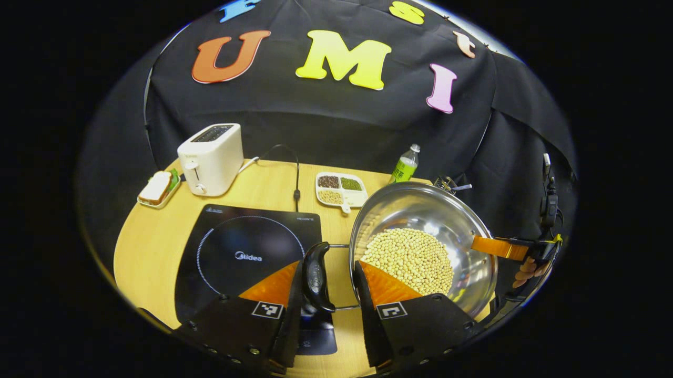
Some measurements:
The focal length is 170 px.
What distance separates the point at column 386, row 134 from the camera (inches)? Looks like 24.9 inches.
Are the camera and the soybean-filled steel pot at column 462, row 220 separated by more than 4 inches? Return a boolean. true
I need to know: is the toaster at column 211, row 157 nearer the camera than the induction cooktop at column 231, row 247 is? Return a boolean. false
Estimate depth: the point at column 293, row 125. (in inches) 21.9 inches.
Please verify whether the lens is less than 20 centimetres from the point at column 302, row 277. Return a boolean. true
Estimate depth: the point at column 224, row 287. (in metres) 0.169 metres or so.
